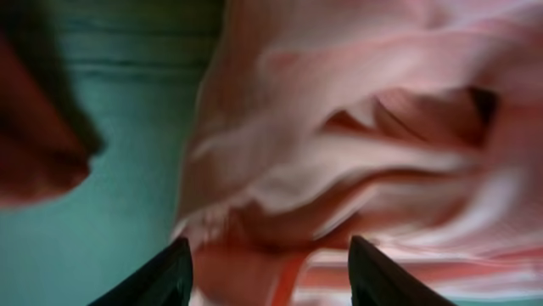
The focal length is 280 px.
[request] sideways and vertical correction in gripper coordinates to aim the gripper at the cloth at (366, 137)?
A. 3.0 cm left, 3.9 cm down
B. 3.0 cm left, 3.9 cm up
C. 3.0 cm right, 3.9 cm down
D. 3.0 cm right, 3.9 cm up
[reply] D
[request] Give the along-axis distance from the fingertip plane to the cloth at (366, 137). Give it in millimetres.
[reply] 9 mm.
